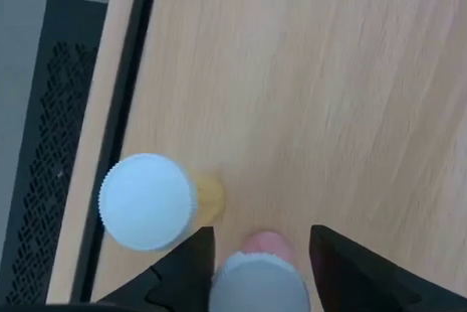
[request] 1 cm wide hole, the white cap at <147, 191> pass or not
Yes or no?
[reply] No
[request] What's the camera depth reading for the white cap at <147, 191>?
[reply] 8.5 cm
